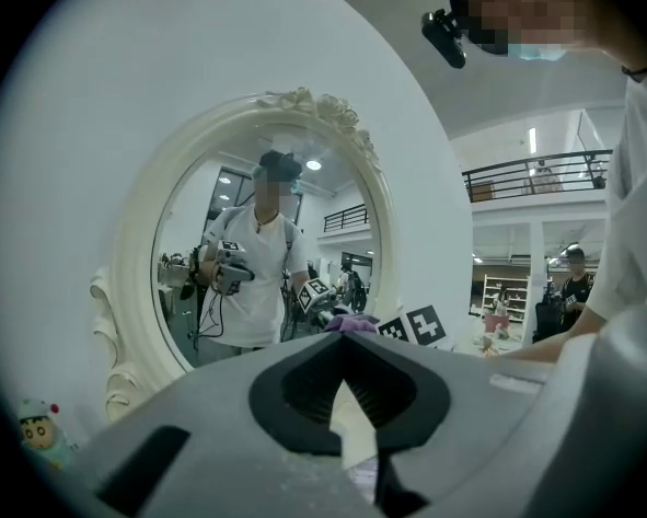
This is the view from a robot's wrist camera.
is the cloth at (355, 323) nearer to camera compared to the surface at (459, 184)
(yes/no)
Yes.

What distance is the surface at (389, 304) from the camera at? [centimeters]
40.4 cm.

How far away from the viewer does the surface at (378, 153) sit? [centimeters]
37.1 cm.

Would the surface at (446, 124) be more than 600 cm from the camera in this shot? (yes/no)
No.

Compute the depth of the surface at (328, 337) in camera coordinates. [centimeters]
9.7 cm.

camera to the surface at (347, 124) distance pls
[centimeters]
29.1 cm.

